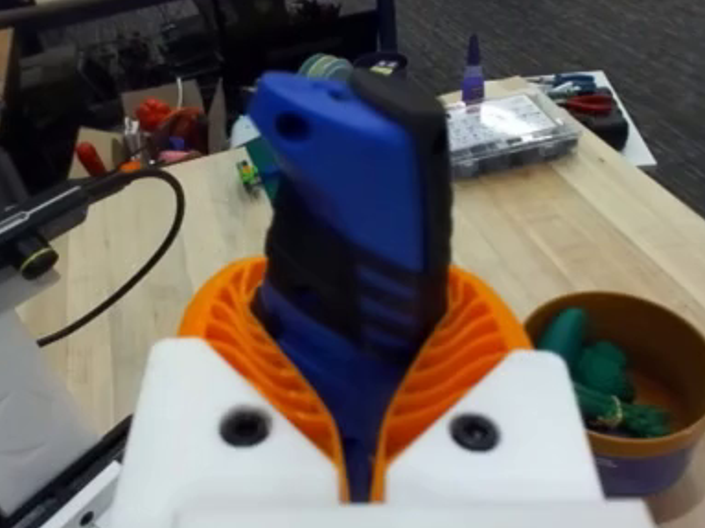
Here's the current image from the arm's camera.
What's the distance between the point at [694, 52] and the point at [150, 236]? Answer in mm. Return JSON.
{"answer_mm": 2613}
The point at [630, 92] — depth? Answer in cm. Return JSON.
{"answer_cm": 251.6}
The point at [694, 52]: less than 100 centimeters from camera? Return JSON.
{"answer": false}
